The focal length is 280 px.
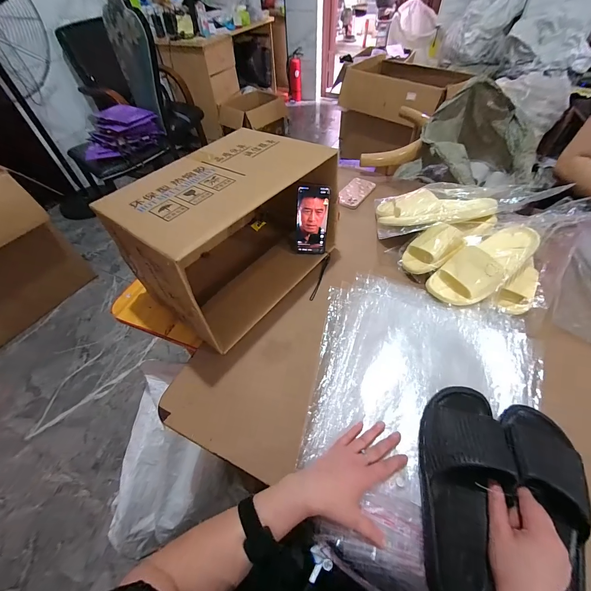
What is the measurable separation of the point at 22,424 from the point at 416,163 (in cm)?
208.8

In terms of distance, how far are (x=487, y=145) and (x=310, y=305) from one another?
4.061 ft

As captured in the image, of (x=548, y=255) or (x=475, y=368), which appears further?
(x=548, y=255)

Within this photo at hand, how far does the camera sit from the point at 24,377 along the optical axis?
4.103ft

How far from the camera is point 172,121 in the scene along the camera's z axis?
2.196m

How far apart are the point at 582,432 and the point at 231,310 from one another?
0.711m

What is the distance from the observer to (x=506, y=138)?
1.155 metres

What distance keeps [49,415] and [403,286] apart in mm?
1493

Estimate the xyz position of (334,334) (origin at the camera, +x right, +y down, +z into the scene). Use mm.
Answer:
(77, 77, 555)

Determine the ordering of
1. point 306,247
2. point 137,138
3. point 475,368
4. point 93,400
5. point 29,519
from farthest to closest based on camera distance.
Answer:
point 137,138 > point 93,400 > point 29,519 > point 306,247 > point 475,368

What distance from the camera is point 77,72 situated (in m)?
1.997

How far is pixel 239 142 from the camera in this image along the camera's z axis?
639mm

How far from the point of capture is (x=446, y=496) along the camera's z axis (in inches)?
15.83

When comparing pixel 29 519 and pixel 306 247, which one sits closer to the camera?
pixel 306 247

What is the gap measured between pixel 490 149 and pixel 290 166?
1197mm

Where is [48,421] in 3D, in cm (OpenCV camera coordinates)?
(-103.2, 52.7, 116.8)

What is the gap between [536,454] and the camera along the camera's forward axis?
412 mm

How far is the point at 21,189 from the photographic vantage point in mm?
1158

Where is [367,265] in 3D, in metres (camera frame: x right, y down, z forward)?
(0.184, -0.076, 0.711)

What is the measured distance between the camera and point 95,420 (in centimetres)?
117.1

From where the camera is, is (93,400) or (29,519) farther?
(93,400)

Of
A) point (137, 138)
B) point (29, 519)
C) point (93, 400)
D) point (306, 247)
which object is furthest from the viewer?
point (137, 138)

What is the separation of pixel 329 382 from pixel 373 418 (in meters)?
0.095
